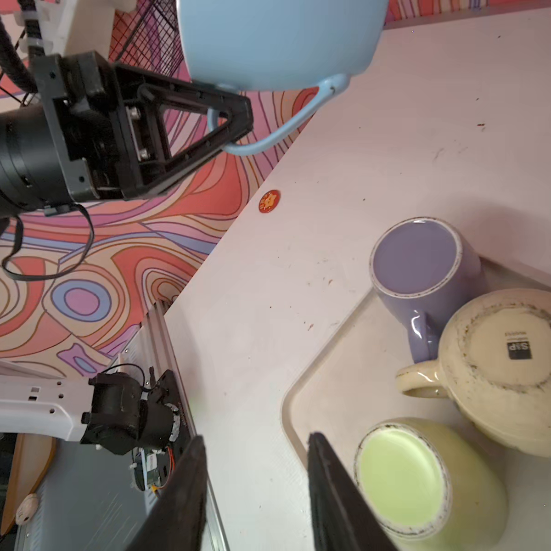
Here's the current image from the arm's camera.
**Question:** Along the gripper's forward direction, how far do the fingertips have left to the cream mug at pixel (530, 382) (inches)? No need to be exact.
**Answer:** Still 3 inches.

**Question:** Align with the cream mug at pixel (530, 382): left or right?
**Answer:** For the cream mug at pixel (530, 382), it's right.

